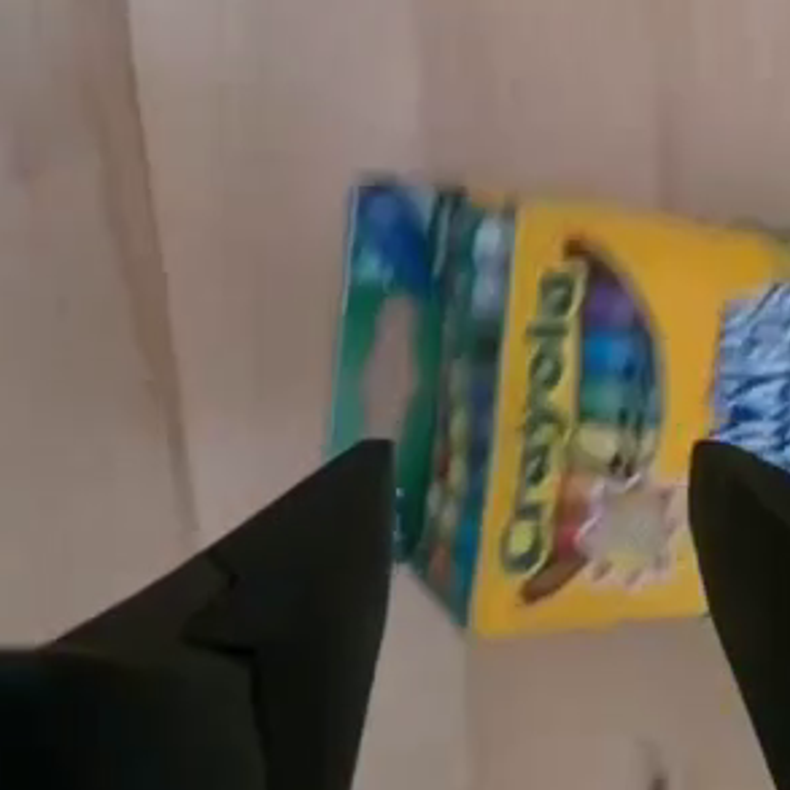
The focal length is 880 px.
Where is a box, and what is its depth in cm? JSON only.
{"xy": [626, 330], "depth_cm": 14.2}
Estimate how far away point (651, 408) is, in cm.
14.6
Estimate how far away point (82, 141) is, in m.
0.132
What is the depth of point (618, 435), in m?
0.144
